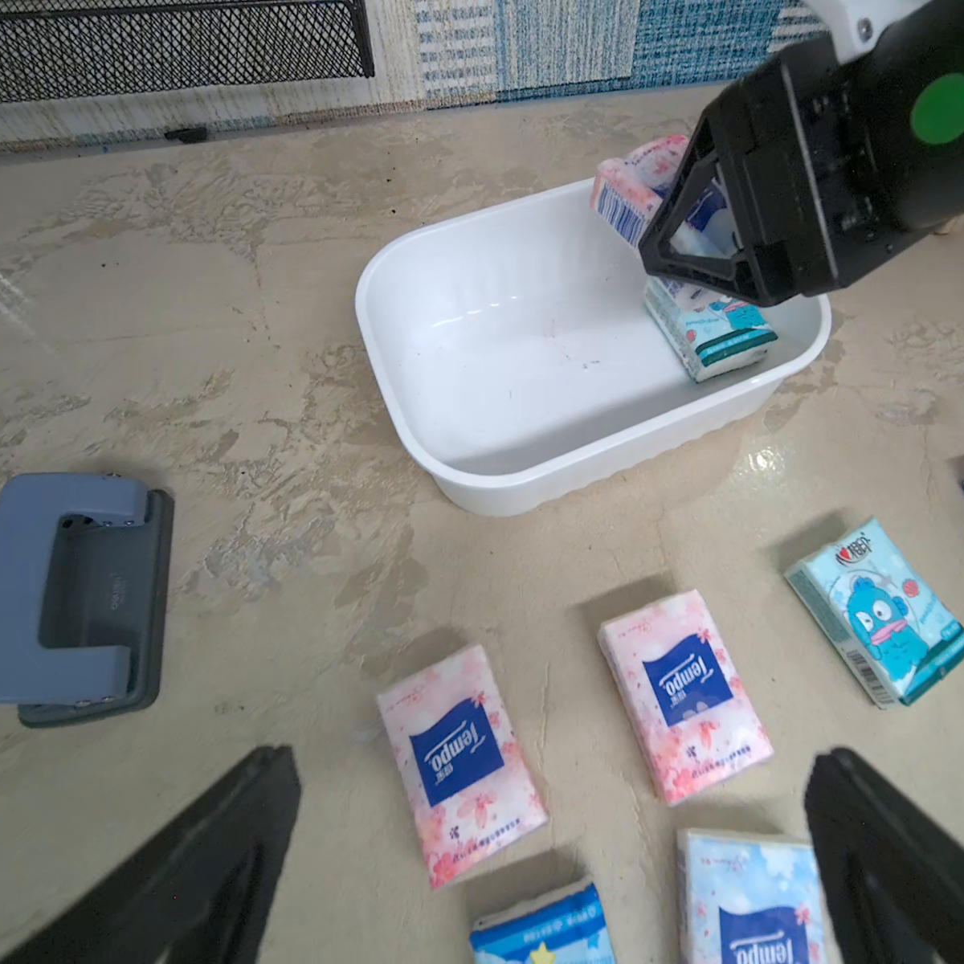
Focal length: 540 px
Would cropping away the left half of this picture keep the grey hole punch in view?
no
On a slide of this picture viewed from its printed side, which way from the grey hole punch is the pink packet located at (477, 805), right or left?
right
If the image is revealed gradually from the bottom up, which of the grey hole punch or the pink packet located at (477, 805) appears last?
the grey hole punch
